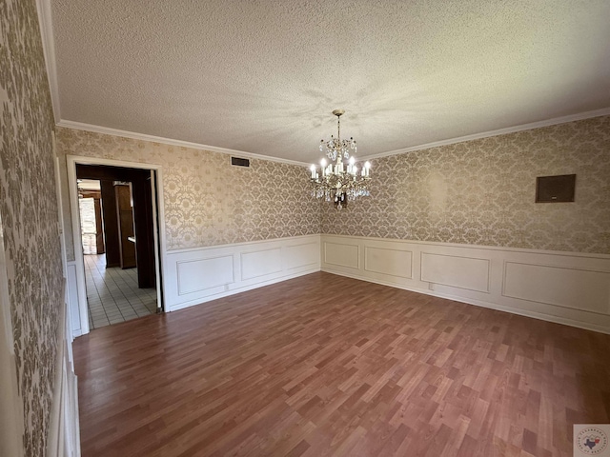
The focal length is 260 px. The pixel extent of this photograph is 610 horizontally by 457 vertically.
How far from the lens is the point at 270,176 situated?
16.1 ft

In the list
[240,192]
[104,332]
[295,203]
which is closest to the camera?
[104,332]

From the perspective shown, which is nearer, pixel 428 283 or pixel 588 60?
pixel 588 60

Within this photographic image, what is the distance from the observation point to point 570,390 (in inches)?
81.5

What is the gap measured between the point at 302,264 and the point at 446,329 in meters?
3.18

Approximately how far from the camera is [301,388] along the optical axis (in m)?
2.12

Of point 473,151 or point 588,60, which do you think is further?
point 473,151

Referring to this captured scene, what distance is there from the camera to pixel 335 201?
299 cm

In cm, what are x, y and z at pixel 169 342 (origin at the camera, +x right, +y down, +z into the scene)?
(-153, 128, 288)

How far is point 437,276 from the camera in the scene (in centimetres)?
420

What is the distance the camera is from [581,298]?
10.0 ft

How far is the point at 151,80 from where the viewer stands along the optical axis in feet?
6.70

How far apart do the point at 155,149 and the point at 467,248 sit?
4.76 meters

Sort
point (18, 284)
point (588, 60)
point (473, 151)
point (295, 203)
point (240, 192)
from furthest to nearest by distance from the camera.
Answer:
point (295, 203) > point (240, 192) > point (473, 151) > point (588, 60) > point (18, 284)

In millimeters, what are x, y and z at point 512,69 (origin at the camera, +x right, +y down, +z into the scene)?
(1593, -1220, 1963)

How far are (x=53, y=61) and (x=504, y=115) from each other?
4169mm

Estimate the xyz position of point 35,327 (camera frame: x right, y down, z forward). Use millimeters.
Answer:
(-589, 216, 559)

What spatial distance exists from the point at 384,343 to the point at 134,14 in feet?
10.9

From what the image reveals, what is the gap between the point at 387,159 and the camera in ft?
15.4

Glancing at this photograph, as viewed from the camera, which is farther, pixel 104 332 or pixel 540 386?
pixel 104 332

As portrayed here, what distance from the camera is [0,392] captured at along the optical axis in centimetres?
24

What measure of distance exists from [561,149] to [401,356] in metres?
3.16

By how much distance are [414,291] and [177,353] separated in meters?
3.68
